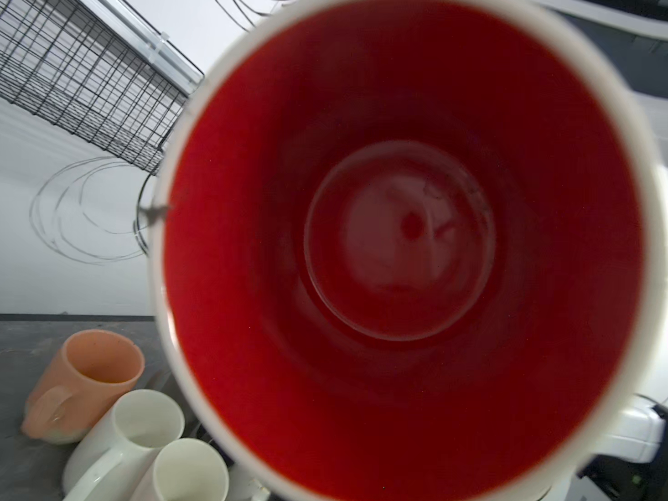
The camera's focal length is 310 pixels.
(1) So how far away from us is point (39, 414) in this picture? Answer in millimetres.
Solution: 314 mm
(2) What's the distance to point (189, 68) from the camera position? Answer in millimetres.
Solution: 448 mm
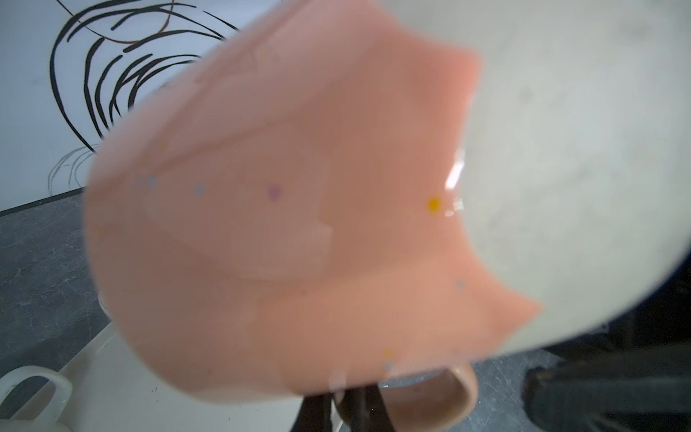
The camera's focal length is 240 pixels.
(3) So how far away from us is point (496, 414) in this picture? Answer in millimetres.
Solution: 262 mm
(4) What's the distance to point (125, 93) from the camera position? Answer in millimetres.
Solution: 352 mm
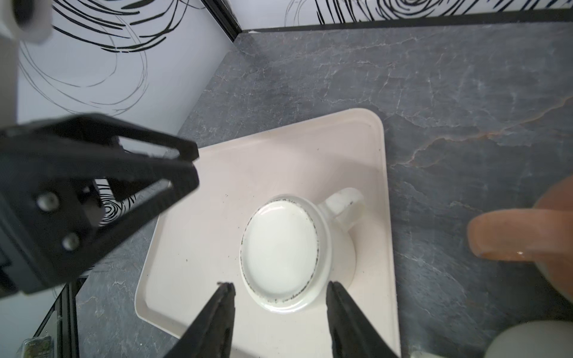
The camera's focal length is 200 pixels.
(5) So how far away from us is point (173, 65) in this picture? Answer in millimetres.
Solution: 489 mm
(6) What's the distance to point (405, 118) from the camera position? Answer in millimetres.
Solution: 220 mm
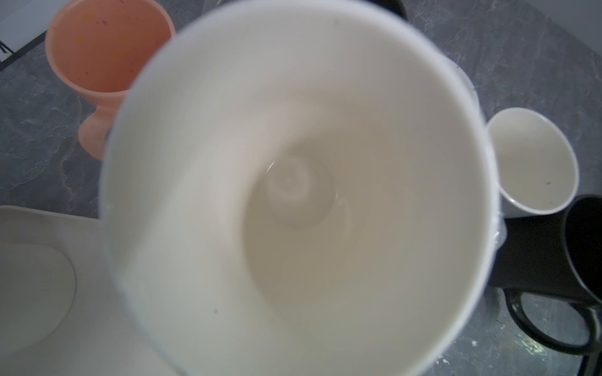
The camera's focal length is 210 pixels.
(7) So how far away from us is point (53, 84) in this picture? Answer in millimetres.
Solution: 242 mm
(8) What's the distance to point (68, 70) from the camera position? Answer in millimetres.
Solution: 157 mm
